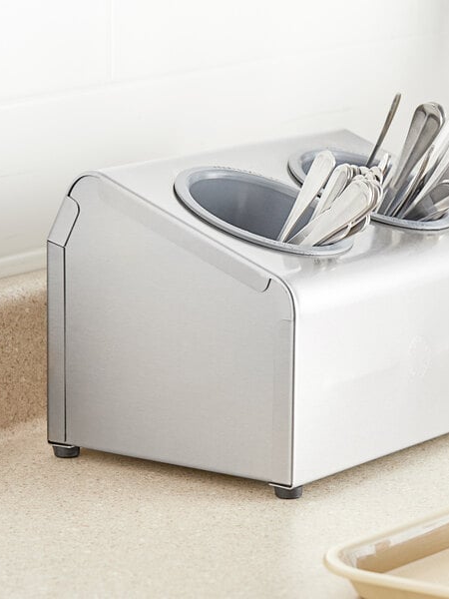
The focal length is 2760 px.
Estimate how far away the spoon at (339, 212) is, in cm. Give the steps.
Edge pixels: (304, 247), (374, 181)
Actual size across the line of sight ~ 7.0 cm
Size in the image = sqrt((374 - 304)**2 + (247 - 181)**2) = 96 px
Depth = focal length * actual size / size in the image = 2760 * 7.0 / 96 = 201.2 cm
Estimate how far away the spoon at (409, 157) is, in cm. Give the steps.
Edge pixels: (436, 103), (380, 213)
Actual size across the line of sight ~ 9.5 cm
Size in the image = sqrt((436 - 380)**2 + (213 - 103)**2) = 123 px
Depth = focal length * actual size / size in the image = 2760 * 9.5 / 123 = 213.2 cm
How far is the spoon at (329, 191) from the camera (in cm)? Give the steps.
Edge pixels: (349, 164), (312, 219)
Actual size across the line of sight ~ 4.9 cm
Size in the image = sqrt((349 - 312)**2 + (219 - 164)**2) = 66 px
Depth = focal length * actual size / size in the image = 2760 * 4.9 / 66 = 204.9 cm
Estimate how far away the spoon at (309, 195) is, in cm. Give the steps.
Edge pixels: (330, 151), (284, 241)
Actual size across the line of sight ~ 7.5 cm
Size in the image = sqrt((330 - 284)**2 + (241 - 151)**2) = 101 px
Depth = focal length * actual size / size in the image = 2760 * 7.5 / 101 = 205.0 cm
